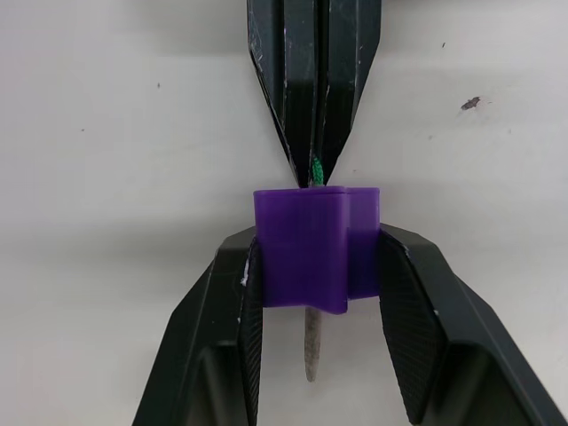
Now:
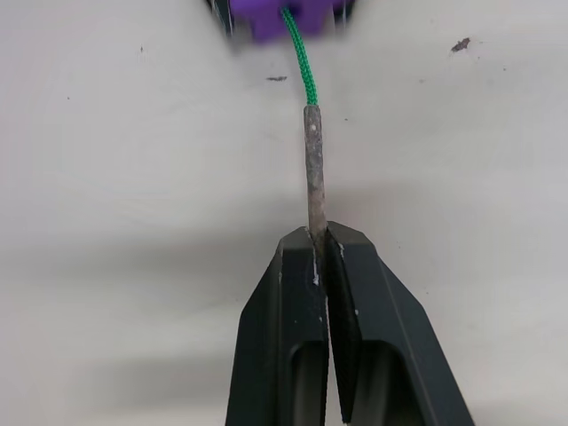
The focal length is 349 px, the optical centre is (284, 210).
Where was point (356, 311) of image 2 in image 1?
on the gripper
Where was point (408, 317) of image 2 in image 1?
on the gripper
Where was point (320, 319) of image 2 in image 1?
on the gripper
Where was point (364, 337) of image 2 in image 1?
on the gripper
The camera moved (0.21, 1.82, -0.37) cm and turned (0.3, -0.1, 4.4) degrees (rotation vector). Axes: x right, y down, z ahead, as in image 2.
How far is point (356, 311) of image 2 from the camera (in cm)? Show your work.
Match in image 1: it moves with the camera, so can't triangulate
Depth ≈ 6.3 cm
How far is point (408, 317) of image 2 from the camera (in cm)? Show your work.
Match in image 1: it moves with the camera, so can't triangulate
Depth ≈ 6.5 cm
